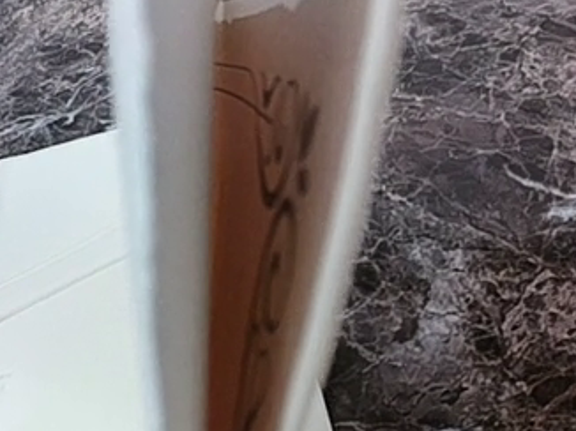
Of the surface at (525,308) and the surface at (66,234), the camera is farther from the surface at (66,234).
Relative to the camera, the surface at (6,235) sits at a depth of 9 inches.
Between the surface at (403,27) and the surface at (532,255), the one closer to the camera is the surface at (532,255).
